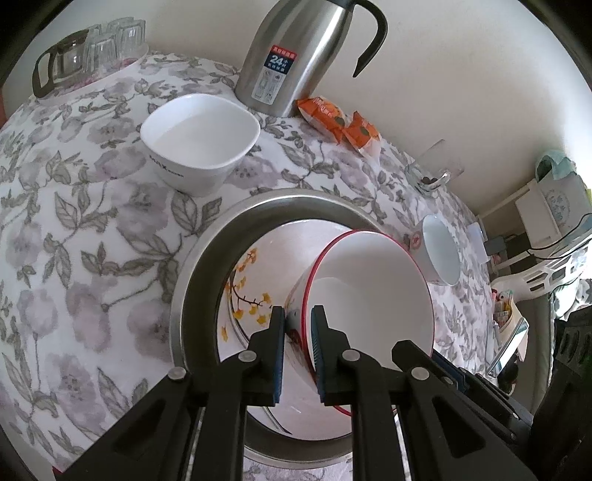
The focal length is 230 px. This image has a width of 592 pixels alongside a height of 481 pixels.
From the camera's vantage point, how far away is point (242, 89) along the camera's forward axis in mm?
282

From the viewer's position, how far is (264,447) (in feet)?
0.356

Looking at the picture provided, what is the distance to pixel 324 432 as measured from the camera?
12.9 cm

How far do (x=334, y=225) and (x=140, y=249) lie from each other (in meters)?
0.178

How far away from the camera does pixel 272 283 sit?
176mm

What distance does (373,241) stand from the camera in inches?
5.59

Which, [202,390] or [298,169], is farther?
[298,169]

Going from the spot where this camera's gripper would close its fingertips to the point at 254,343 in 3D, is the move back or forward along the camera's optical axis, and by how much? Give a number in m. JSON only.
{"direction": "back", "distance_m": 0.041}

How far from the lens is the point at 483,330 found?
38.1 cm

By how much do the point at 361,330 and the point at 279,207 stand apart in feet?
0.380

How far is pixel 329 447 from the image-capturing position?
0.408 ft

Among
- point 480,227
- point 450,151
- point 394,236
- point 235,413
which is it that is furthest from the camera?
point 480,227

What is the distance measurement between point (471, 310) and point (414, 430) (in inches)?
19.05

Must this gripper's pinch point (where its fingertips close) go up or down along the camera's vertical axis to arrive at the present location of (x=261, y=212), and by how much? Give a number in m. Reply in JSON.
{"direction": "up", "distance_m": 0.066}

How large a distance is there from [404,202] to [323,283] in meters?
0.298

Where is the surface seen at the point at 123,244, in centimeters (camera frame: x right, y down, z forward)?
(-16.0, -0.9, 16.7)

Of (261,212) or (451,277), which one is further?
(451,277)

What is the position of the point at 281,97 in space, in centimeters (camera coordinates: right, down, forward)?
(-2.0, -23.6, 28.3)

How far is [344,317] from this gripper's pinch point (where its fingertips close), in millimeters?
53

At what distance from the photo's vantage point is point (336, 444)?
12.7 cm

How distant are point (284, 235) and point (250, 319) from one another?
0.069m

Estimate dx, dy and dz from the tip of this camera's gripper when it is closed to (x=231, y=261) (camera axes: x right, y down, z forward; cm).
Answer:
(-4.2, -3.0, 1.7)

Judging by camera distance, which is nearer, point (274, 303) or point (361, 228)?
point (274, 303)

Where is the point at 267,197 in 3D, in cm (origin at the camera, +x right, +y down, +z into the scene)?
(-2.2, -4.5, 17.5)

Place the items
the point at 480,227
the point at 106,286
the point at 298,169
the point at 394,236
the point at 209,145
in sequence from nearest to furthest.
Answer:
the point at 106,286 → the point at 209,145 → the point at 298,169 → the point at 394,236 → the point at 480,227

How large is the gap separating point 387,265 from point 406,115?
1.533ft

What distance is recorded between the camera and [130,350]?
0.141 metres
